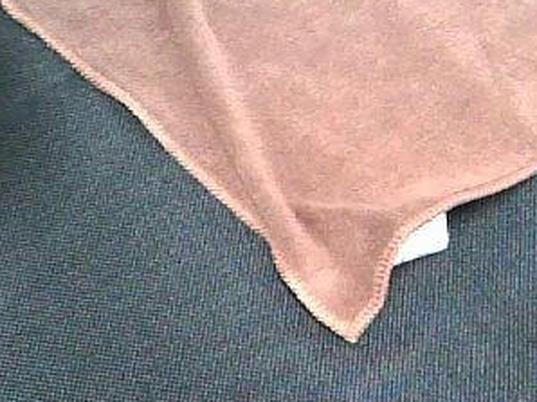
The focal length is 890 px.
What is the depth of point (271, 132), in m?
0.406
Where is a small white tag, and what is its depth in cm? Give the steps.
Pixel: (427, 240)
Edge pixels: (396, 254), (448, 229)
Apparent span = √((448 - 396)² + (254 - 229)²) = 58 px
Real span ≈ 2.6 cm
Depth = focal length · real span / apparent span = 890 · 2.6 / 58 = 39.9 cm
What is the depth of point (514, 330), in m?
0.364
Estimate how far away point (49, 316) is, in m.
0.371
